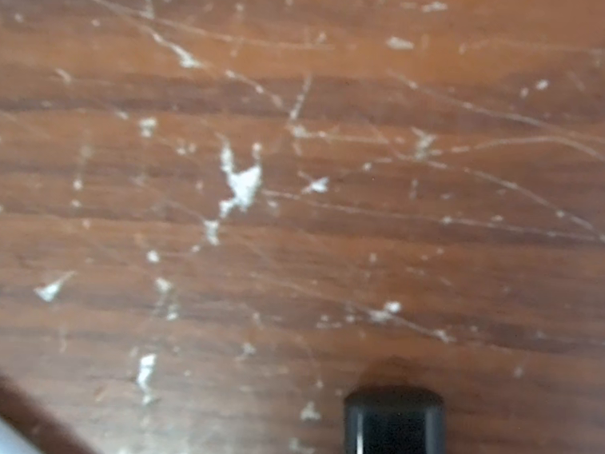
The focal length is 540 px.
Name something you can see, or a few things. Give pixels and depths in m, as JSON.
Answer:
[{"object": "black usb flash drive", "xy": [393, 428], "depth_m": 0.091}]

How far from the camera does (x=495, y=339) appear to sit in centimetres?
9.8

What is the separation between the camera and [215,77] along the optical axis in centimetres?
10.3

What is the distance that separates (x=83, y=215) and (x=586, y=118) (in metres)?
0.096

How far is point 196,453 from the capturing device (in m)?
0.108

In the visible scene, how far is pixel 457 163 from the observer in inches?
3.85

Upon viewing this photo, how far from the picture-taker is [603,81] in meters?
0.093

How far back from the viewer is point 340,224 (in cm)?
10.1

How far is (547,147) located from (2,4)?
106 mm

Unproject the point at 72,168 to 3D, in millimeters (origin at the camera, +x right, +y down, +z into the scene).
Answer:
(-43, -11, 108)

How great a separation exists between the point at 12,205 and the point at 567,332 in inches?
4.26

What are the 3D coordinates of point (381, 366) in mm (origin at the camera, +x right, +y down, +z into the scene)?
(16, 25, 102)

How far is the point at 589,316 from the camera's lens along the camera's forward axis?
0.096 meters

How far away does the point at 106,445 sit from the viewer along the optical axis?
4.34 inches
